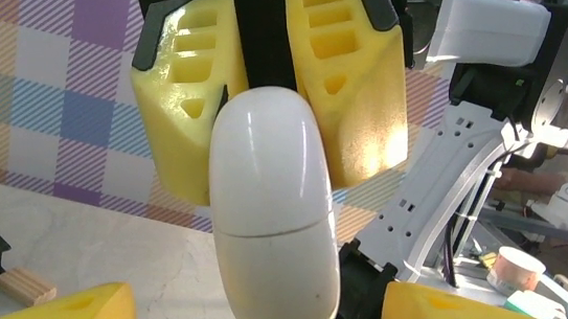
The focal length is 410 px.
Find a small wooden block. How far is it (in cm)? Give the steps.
Pixel: (18, 282)
Endpoints: (18, 300), (33, 274)
Span in the image = sqrt((33 - 18)**2 + (300 - 274)**2) = 30 px
Real span ~ 3.1 cm
Distance from the camera = focal length * real span / span in the image = 410 * 3.1 / 30 = 42.4 cm
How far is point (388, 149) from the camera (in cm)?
9.7
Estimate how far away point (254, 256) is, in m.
0.063
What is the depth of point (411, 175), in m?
0.424
